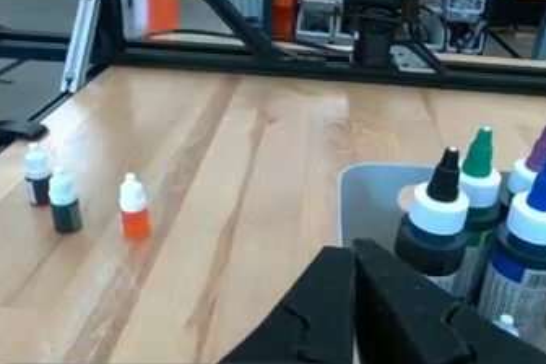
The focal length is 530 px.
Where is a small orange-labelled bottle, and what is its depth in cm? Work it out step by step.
Position in the image: (137, 225)
Edge pixels: (129, 172), (138, 240)
Apparent size = sqrt((138 - 129)^2 + (240 - 172)^2) = 69 px
Actual size ≈ 4.8 cm
Depth = focal length * actual size / apparent size = 530 * 4.8 / 69 = 36.9 cm
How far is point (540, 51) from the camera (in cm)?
242.9
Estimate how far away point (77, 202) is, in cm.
37.3
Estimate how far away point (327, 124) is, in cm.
57.4
